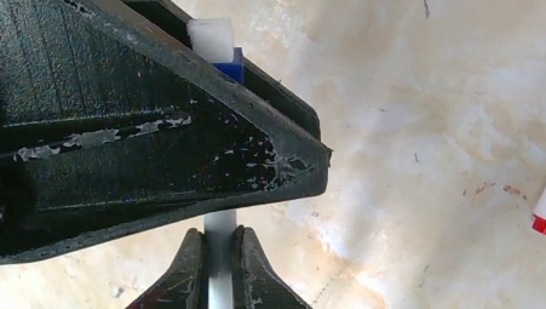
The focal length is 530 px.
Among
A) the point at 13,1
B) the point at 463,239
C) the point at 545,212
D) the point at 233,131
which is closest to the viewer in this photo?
the point at 13,1

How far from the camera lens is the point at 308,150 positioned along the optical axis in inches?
4.78

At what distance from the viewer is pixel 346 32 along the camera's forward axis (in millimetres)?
208

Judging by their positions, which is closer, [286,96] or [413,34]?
[286,96]

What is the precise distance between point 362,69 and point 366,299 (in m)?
0.092

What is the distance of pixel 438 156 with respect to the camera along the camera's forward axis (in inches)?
7.73

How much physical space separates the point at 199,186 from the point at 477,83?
11.7 cm

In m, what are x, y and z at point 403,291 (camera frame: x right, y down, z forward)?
(0.051, 0.053, 0.206)

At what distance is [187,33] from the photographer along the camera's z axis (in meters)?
0.123

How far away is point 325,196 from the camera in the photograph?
21.8 centimetres

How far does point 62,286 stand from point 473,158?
23.5 centimetres

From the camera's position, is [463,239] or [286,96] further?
[463,239]

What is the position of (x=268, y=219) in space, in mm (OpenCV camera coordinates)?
(-3, 29, 231)

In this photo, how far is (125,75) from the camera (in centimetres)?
10.6

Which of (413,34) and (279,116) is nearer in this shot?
(279,116)

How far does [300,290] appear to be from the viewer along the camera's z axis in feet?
0.743

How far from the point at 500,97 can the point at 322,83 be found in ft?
0.216

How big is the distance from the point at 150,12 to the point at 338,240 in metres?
0.131

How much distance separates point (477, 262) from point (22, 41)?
16.6 cm

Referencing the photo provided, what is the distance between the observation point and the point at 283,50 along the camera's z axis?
0.221m

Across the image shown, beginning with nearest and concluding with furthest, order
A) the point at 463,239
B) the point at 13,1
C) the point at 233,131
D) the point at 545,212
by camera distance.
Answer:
the point at 13,1 → the point at 233,131 → the point at 545,212 → the point at 463,239

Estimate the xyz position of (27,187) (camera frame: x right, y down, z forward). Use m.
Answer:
(-0.055, 0.007, 0.113)

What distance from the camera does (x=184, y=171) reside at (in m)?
0.118
